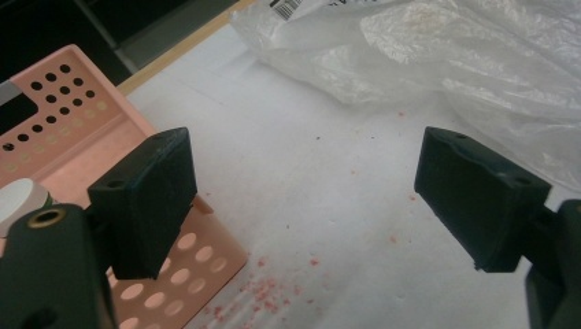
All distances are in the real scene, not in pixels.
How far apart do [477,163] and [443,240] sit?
0.09 m

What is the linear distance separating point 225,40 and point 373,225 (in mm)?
326

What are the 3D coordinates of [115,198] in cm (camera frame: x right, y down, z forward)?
(-3.9, 0.7, 6.6)

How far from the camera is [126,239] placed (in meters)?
0.07

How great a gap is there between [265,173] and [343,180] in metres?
0.06

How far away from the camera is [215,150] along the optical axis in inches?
10.13

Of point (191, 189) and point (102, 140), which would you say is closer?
point (191, 189)

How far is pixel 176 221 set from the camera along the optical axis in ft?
0.29

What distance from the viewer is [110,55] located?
4.681 ft

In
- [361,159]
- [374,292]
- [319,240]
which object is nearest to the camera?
[374,292]

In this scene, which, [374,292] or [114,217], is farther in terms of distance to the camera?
[374,292]

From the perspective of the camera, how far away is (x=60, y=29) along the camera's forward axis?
128.3 cm

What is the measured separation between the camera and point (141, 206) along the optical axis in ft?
0.23

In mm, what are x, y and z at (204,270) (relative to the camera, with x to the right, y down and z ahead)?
(-46, 56, 157)

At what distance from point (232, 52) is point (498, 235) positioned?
1.153 ft

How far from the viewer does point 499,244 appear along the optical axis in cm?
7.2

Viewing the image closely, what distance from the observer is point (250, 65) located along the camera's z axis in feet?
1.09

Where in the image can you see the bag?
[439, 62]
